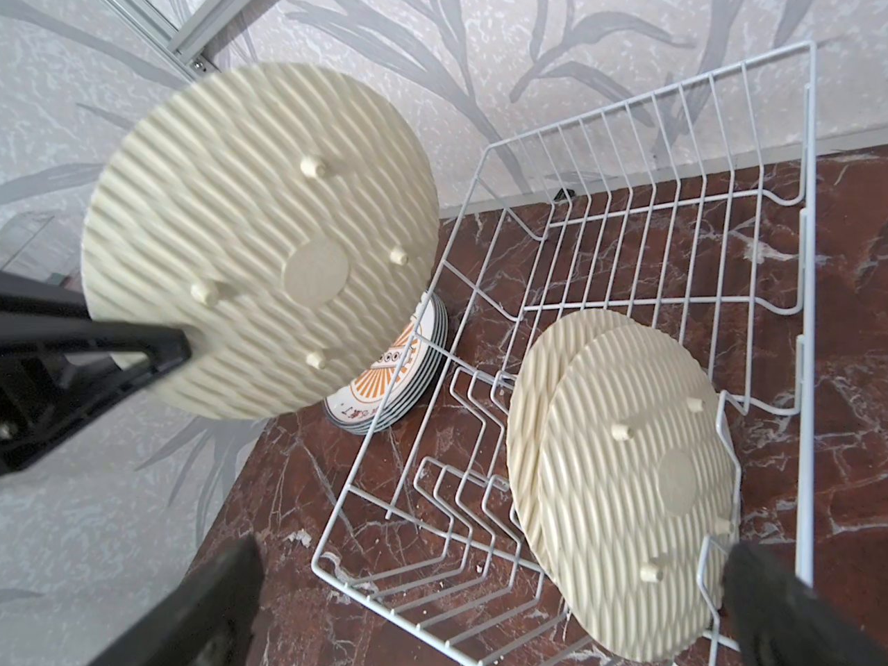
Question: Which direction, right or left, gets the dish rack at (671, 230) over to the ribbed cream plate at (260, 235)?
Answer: left

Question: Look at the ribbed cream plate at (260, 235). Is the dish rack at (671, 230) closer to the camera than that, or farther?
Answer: farther

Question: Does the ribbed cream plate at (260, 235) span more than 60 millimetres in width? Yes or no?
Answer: yes

